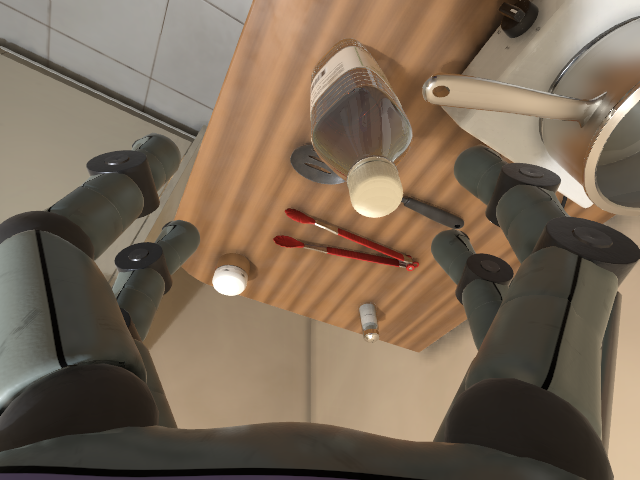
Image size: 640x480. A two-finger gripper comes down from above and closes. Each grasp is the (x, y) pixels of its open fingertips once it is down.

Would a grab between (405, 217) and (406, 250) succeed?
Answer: No

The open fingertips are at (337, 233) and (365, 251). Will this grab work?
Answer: No

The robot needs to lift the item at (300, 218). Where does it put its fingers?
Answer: [[341, 257], [359, 226]]

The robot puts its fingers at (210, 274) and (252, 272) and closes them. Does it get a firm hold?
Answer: Yes

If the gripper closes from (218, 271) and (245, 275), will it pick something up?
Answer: No

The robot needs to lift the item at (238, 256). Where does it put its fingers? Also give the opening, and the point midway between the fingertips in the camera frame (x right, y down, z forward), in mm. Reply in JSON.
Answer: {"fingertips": [[209, 269], [253, 278]], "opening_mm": 83, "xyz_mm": [-166, 63, 632]}

